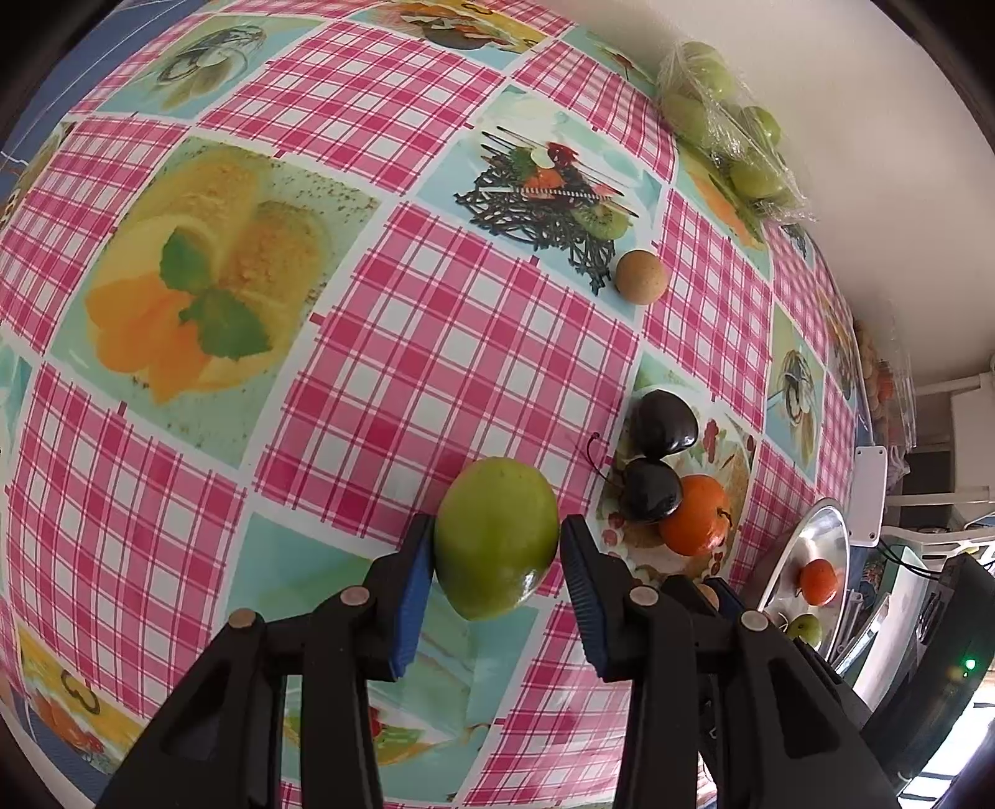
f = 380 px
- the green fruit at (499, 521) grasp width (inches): 1.5
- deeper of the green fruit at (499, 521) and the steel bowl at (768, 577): steel bowl
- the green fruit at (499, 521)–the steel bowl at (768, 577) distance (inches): 6.8
